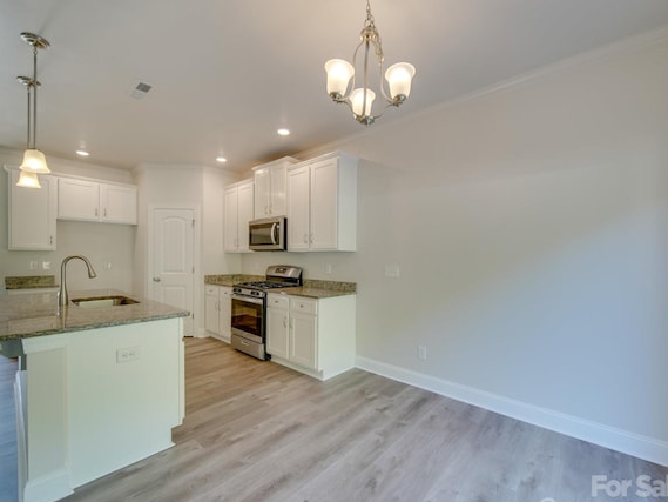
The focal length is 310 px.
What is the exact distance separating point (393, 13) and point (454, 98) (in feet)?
4.13

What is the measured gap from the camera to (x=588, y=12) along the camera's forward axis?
1895 millimetres

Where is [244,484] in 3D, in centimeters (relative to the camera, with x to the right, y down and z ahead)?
(-54, 141, 180)

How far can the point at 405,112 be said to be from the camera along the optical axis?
3.26 meters

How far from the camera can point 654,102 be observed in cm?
209

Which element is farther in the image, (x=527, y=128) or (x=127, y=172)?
(x=127, y=172)

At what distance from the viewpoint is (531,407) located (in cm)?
247

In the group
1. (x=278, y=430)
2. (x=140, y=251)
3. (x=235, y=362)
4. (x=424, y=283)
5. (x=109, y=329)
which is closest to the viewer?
(x=109, y=329)

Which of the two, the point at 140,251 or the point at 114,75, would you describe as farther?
the point at 140,251

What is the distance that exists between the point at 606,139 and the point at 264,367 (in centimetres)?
389

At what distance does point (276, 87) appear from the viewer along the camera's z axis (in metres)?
2.74

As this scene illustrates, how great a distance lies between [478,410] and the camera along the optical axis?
2.67 m

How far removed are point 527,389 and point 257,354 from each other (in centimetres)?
299

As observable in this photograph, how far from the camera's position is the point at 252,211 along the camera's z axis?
4.73 m

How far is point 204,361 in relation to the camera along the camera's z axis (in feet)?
12.7

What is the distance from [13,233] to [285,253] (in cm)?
363

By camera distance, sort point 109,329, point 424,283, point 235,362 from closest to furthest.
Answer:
point 109,329, point 424,283, point 235,362

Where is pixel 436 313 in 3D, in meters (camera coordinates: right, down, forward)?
(1.04, 0.64, 3.06)

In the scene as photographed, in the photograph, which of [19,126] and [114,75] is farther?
[19,126]

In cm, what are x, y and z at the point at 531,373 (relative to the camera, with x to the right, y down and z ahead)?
(164, 102, 249)

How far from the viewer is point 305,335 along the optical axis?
3.41 m

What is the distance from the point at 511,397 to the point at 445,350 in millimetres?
648

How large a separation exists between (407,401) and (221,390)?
1.85 m
